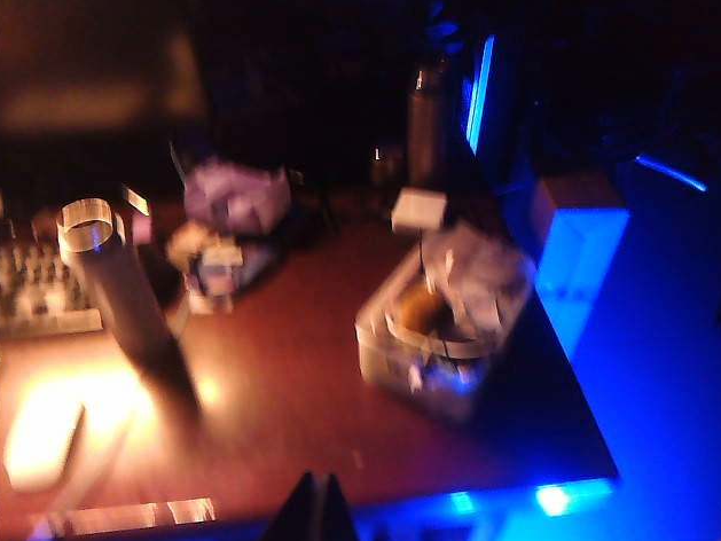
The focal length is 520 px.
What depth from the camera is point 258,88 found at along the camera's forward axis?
1.016 meters

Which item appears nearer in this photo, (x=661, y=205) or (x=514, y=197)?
(x=514, y=197)

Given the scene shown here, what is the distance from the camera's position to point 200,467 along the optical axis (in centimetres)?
55.8

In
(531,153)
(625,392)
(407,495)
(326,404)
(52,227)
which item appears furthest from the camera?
(625,392)

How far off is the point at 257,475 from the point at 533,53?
0.951 m

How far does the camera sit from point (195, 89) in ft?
2.725

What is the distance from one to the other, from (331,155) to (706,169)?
1998mm

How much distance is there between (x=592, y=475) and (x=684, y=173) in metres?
2.071

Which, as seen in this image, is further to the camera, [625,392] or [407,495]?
[625,392]

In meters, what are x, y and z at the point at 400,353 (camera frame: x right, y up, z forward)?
(0.044, -0.090, 0.562)

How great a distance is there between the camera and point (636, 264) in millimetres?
1860

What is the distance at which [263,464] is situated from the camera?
556mm

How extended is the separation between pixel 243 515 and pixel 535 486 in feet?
0.974

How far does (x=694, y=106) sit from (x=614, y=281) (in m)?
0.709

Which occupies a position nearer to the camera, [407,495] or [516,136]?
[407,495]

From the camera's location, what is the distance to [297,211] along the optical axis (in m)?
0.870

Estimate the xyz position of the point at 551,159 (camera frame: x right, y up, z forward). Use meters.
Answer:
(0.337, 0.195, 0.915)

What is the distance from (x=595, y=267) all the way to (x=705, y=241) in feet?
4.530

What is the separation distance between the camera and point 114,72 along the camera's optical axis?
0.803 metres

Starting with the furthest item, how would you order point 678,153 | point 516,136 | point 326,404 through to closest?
point 678,153 > point 516,136 > point 326,404

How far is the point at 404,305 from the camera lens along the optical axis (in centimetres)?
60.4

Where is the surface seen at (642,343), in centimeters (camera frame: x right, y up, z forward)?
(87.6, -22.6, 160.9)

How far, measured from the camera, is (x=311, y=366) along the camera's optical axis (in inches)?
25.54
